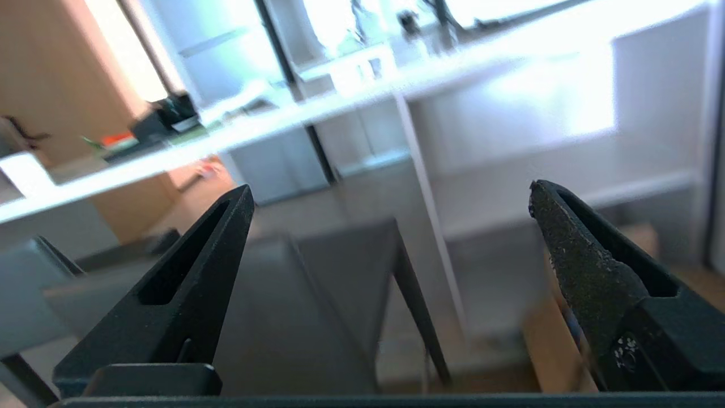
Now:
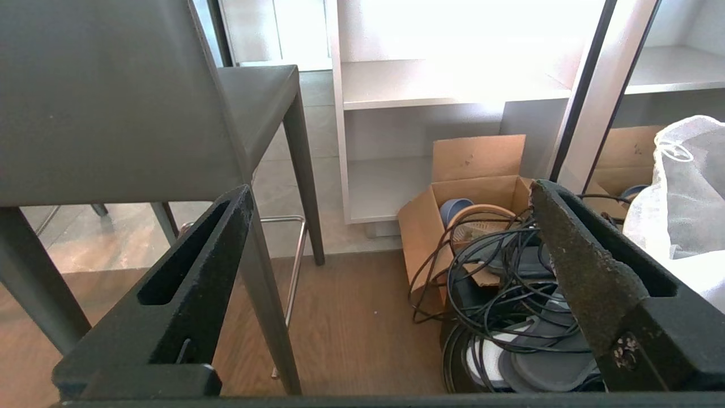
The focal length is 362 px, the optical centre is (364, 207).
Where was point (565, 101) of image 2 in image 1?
[695, 182]
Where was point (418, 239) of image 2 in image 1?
[550, 361]
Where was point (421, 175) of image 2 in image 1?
[537, 271]
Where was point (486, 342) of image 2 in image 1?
out of view
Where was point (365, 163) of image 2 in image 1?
[472, 264]
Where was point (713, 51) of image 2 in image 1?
out of view
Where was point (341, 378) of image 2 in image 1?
out of view
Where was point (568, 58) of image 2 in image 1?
[684, 137]
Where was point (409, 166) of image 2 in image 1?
[521, 261]
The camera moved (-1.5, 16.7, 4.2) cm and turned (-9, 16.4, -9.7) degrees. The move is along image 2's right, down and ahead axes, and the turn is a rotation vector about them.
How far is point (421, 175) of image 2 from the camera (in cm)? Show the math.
Match in image 1: (537, 271)
Lens distortion: small
With the camera's turn undone = (537, 271) rotated by (9, -16.4, 9.7) degrees = (414, 228)
Parallax in y = 228 - 175 = 53 px
Pixels from centre = 228 - 207 = 21 px
Depth = (focal length * move down - pixels from centre * move ahead) / parallax = (362 * 16.7 - 21 * 4.2) / 53 = (6045.4 - 88.2) / 53 = 5957.2 / 53 = 112.4 cm
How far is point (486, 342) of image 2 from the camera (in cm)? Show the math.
Match in image 1: out of view, so can't triangulate
Estimated depth ≈ 50.3 cm
